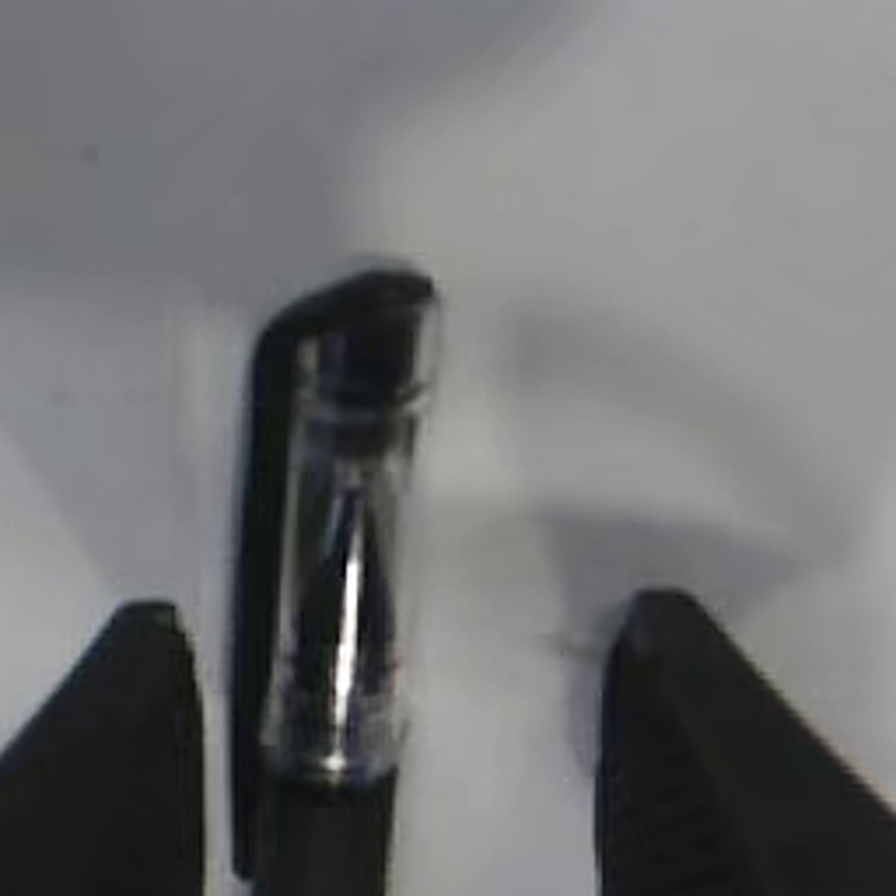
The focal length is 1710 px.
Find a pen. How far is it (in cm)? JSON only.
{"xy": [320, 708], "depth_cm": 12.1}
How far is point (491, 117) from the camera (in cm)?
11.2
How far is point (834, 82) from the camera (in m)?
0.106
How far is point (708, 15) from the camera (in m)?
0.106
